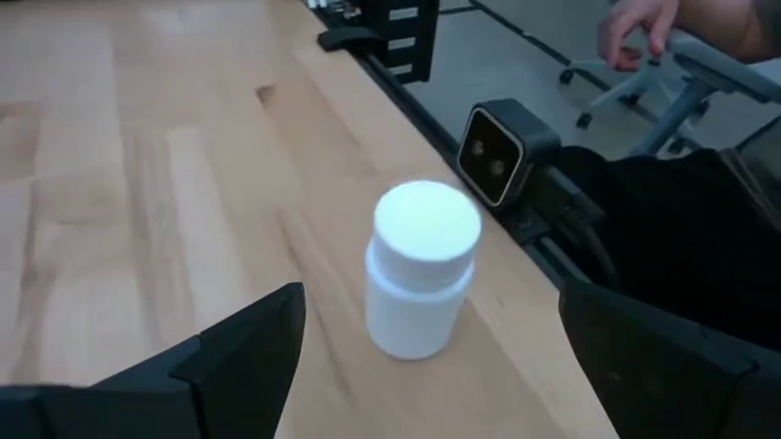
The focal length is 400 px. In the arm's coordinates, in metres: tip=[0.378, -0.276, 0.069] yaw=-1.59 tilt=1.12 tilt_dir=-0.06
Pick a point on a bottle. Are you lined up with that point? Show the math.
Bottle: at (421, 248)
Going straight down, the gripper lands at: (404, 394)
Gap right in the picture ≈ -0.001 m
Gap up in the picture ≈ 0.018 m
Picture right, in the arm's axes = (cos(yaw), sin(yaw)) = (cos(-1.59), sin(-1.59)) = (-0.019, -1.000)
Picture up, in the arm's axes = (-sin(yaw), cos(yaw)) = (1.000, -0.019)
Move = gap right × picture right + gap up × picture up = -0.001 × (-0.019, -1.000) + 0.018 × (1.000, -0.019) = (0.018, 0.001) m
Target = tip + move = (0.378, -0.276) + (0.018, 0.001) = (0.396, -0.275) m
Length of the move = √(0.018² + 0.001²) = 0.018 m
Lined up (within 0.02 m)? 0.018 < 0.02, so yes
